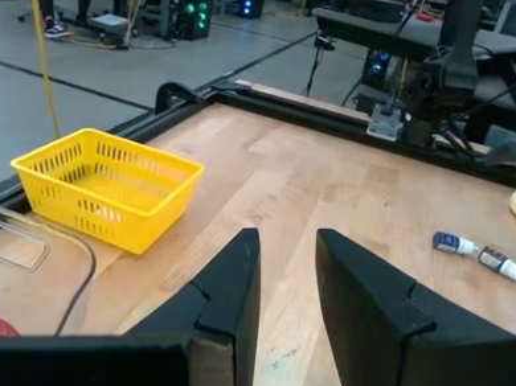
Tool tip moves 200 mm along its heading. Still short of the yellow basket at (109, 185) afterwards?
Yes

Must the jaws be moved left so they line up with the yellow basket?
Yes

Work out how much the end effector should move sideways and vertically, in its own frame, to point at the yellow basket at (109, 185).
166 mm to the left, then 126 mm down

